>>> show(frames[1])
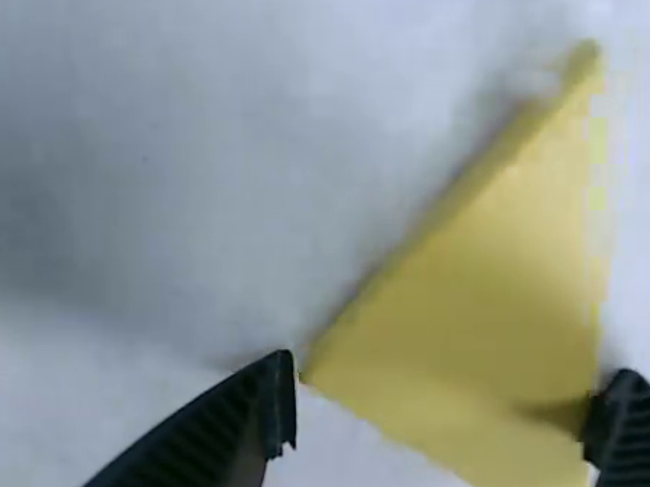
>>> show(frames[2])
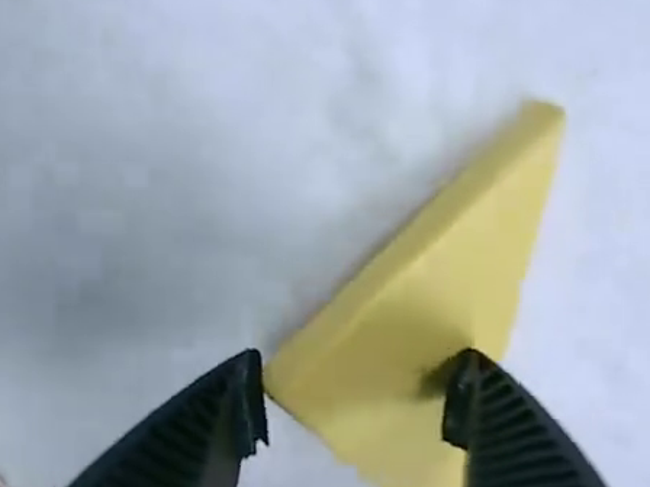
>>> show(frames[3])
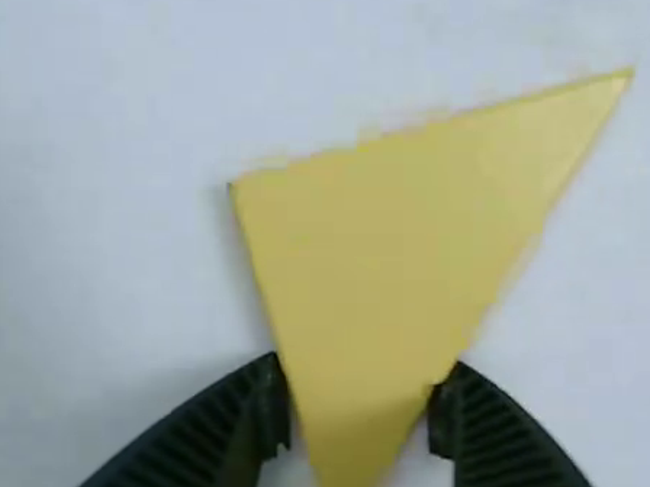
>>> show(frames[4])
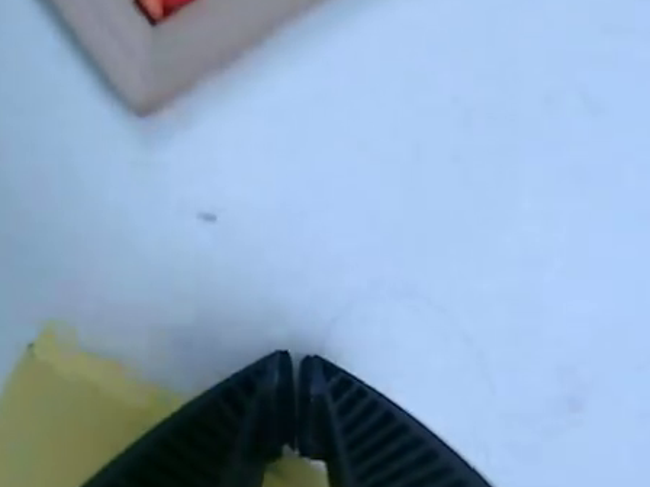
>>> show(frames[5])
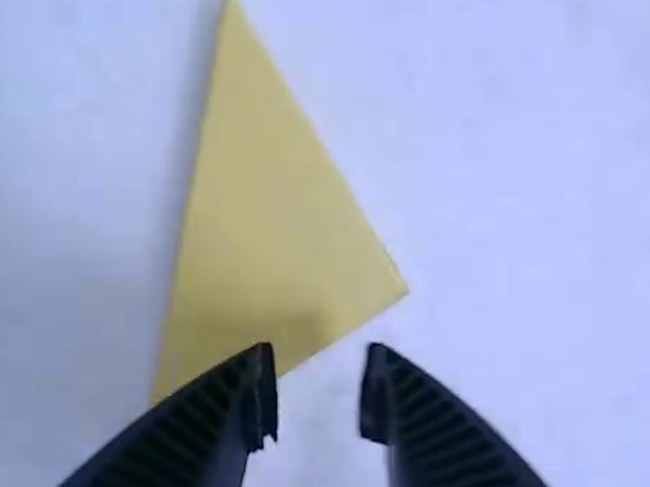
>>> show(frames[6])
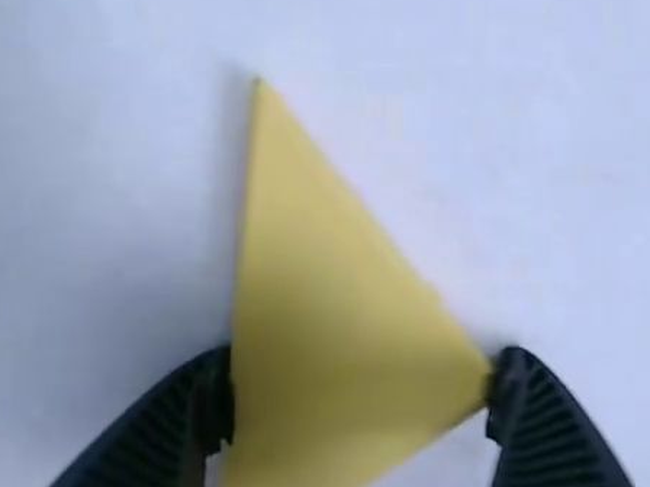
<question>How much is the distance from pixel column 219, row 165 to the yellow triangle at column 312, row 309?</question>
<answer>About 3.2 centimeters.</answer>
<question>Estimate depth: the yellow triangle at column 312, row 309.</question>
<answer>Somewhere near 12.6 centimeters.</answer>
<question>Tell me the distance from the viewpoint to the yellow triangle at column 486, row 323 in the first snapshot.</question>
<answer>About 13.1 centimeters.</answer>
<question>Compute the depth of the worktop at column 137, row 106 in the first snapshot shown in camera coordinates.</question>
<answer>It's roughly 11.2 centimeters from the lens.</answer>
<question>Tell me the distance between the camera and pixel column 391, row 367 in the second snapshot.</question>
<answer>About 13.4 centimeters from the camera.</answer>
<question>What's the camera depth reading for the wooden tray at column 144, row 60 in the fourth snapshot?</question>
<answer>About 13.2 centimeters.</answer>
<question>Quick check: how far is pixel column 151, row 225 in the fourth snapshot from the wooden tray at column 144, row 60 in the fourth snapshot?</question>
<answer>About 3.4 centimeters, straight-line.</answer>
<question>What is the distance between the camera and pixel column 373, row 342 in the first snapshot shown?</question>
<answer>Depth: 13.4 centimeters.</answer>
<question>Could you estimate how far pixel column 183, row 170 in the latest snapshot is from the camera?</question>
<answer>Roughly 11.9 centimeters.</answer>
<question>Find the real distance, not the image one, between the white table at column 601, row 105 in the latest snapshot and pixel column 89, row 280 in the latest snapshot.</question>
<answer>Roughly 10.2 centimeters in a straight line.</answer>
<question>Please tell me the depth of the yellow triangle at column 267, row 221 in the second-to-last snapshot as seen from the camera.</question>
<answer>I'd say 15.1 centimeters.</answer>
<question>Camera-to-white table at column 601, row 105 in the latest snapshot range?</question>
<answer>I'd estimate 12.5 centimeters.</answer>
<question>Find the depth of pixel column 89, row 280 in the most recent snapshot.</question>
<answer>12.6 centimeters or so.</answer>
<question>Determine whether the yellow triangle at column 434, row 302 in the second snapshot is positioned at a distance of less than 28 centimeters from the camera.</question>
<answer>Yes</answer>
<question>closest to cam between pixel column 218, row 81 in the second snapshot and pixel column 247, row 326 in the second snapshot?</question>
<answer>pixel column 218, row 81 in the second snapshot</answer>
